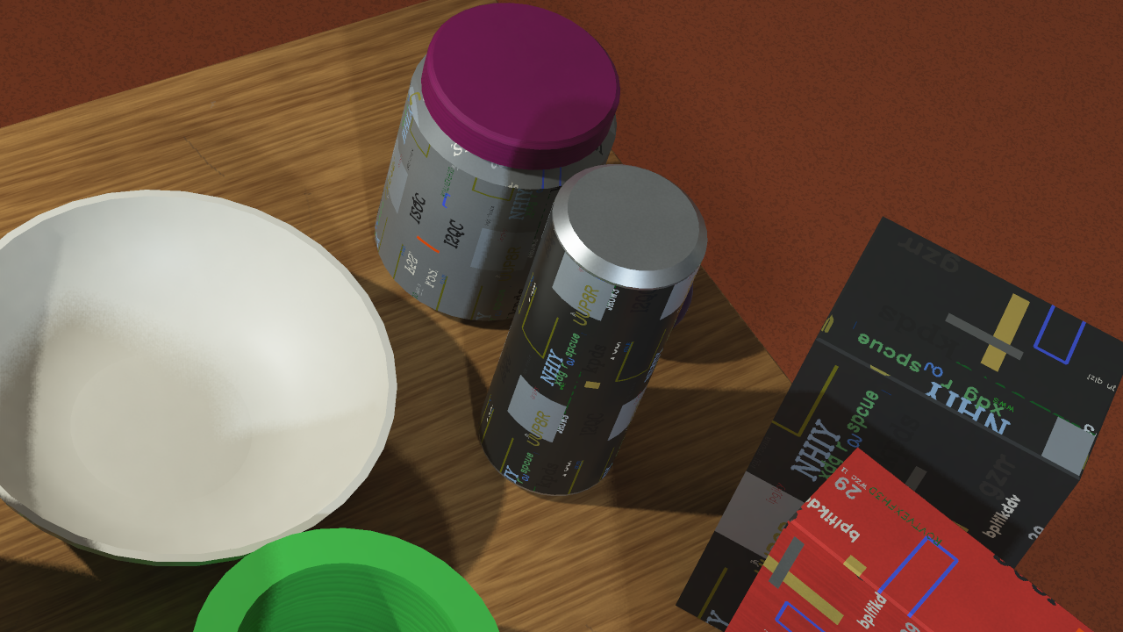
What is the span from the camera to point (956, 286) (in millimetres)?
714

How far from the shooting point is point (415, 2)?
80.46 inches

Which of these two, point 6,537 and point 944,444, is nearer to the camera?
point 944,444

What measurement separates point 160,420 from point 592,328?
0.169 m

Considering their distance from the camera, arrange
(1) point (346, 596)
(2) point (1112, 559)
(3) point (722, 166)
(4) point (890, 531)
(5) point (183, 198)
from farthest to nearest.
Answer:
1. (3) point (722, 166)
2. (2) point (1112, 559)
3. (5) point (183, 198)
4. (1) point (346, 596)
5. (4) point (890, 531)

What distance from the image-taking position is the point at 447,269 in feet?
2.770

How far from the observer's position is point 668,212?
747mm

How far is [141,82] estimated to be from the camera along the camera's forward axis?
1.912 m

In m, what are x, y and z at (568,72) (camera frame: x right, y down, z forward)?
(0.002, -0.089, 0.817)

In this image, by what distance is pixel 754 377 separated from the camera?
88.7 cm

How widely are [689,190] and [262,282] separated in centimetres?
117.3

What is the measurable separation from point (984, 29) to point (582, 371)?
151.9 cm

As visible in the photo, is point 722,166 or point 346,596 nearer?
point 346,596

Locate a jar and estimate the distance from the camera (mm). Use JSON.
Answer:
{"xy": [490, 154], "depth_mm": 797}

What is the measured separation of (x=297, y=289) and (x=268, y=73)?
0.135m

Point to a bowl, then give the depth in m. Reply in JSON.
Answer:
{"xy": [183, 377], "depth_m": 0.821}

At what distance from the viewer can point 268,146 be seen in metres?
0.903

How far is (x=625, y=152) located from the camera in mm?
1990

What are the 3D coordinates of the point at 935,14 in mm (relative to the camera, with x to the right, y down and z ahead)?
(366, -295, 2195)
